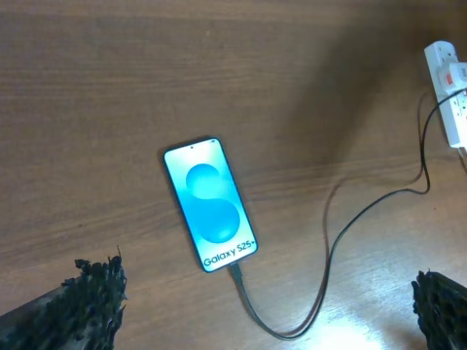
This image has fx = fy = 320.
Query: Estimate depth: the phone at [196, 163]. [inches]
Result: 15.7 inches
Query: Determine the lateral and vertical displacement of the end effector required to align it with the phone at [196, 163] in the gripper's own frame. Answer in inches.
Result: 3.9 inches to the left, 3.5 inches down
